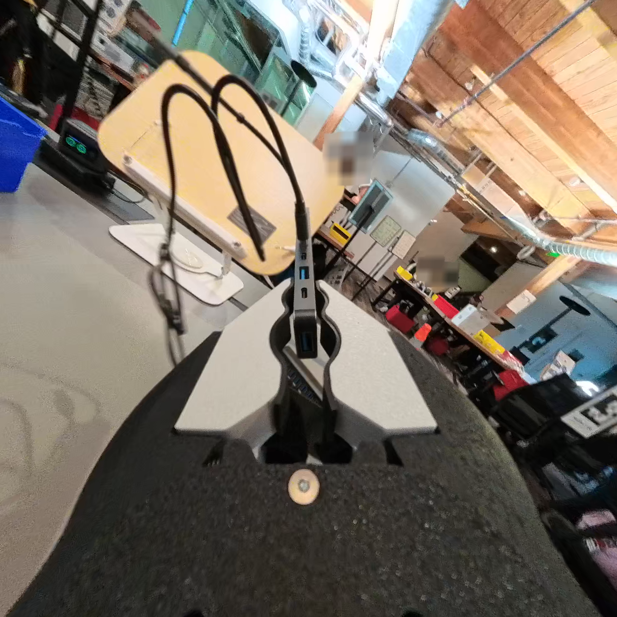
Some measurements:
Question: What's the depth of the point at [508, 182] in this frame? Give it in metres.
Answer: I'd say 4.896 m.

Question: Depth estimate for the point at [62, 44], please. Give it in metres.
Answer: 2.016 m or so.

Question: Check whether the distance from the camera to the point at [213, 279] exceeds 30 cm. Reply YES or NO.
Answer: YES

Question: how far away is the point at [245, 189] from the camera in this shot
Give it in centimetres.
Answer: Close to 41.6 cm.

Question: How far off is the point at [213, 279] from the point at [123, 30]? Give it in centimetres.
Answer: ~656.5 cm

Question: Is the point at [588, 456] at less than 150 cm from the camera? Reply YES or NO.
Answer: NO

